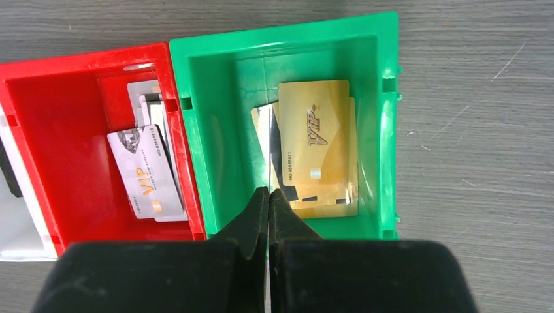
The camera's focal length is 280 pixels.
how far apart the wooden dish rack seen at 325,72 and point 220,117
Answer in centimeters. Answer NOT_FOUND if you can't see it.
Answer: NOT_FOUND
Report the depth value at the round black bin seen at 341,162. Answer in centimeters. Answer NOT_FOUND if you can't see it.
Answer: NOT_FOUND
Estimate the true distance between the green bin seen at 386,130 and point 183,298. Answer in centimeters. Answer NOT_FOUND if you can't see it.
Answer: 14.4 centimetres
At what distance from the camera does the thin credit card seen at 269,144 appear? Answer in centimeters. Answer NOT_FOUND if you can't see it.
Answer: 23.2 centimetres
